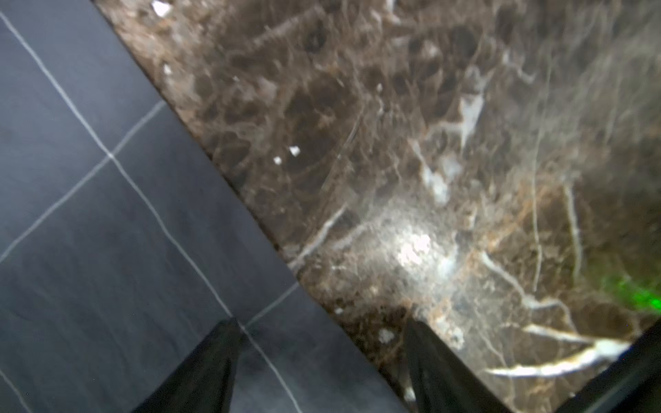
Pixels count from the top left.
Q: Is the surface at (247, 356) less than 200mm from the camera?
A: yep
Q: How far is the surface at (480, 341) to the surface at (247, 356), in mm?
A: ~100mm
Q: Tell me how far it is between the surface at (254, 218) and the surface at (532, 236). I need it in mm.
A: ~117mm
Q: Distance of the surface at (532, 236) from the lens, in mm?
A: ~96mm
Q: is the surface at (254, 218) further away than 240mm from cam
A: nope
Q: What depth would a depth sensor at the camera report for the surface at (480, 341), in mm?
A: ~98mm
